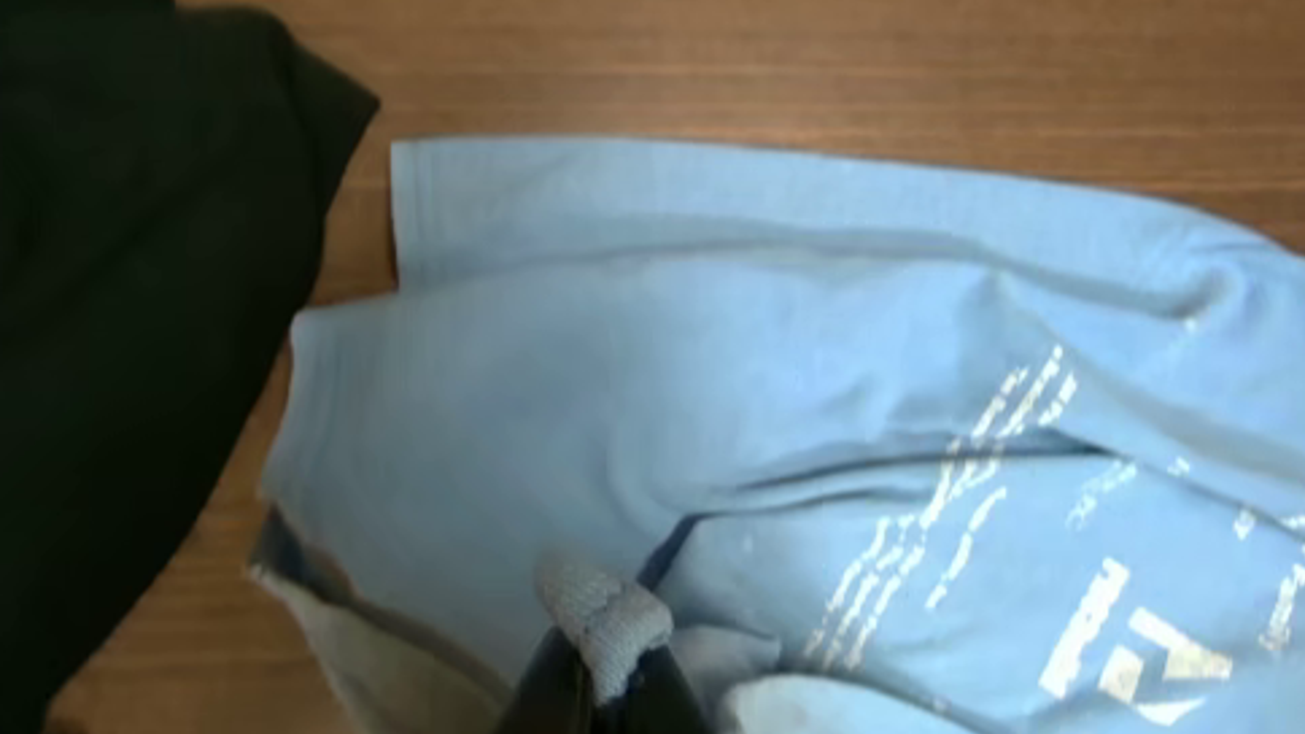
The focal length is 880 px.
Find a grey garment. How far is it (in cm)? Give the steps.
Location: (1047, 438)
Edges: (861, 685), (933, 172)
Apparent size = √((933 − 861)² + (685 − 172)²) = 518 px
True size ≈ 19.7 cm
Distance from the camera = focal length × true size / apparent size = 880 × 19.7 / 518 = 33.5 cm
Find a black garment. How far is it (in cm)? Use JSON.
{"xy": [47, 152], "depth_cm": 29.1}
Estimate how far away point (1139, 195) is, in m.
0.342
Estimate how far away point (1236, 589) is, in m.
0.345
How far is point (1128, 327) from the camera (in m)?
0.341
